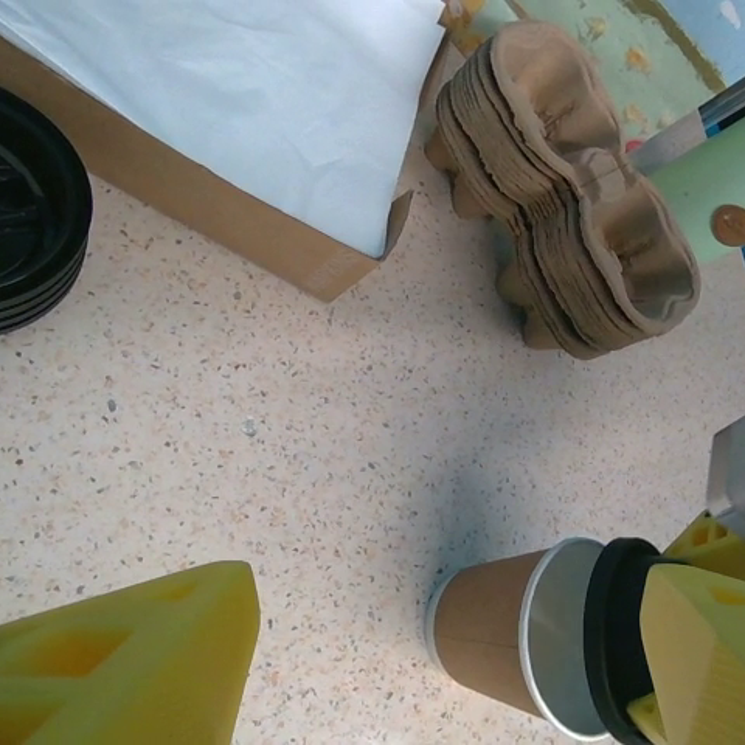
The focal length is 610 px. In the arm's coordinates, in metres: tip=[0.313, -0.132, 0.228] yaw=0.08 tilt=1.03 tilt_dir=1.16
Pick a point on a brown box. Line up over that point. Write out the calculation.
Brown box: pixel (118, 151)
Where the gripper would land: (131, 603)
Error right in the image ≈ -0.049 m
Error up in the image ≈ 0.188 m
Image right, in the arm's axes = (cos(yaw), sin(yaw)) = (cos(0.08), sin(0.08)) = (0.997, 0.080)
Image up, in the arm's axes = (-sin(yaw), cos(yaw)) = (-0.080, 0.997)
Move = error right · image right + error up · image up = -0.049 · (0.997, 0.080) + 0.188 · (-0.080, 0.997) = (-0.064, 0.184) m
New position = tip + move = (0.313, -0.132) + (-0.064, 0.184) = (0.249, 0.052) m
Distance to move = √((-0.064)² + 0.184²) = 0.195 m
Lined up already (within 0.02 m)? 0.195 ≥ 0.02, so no
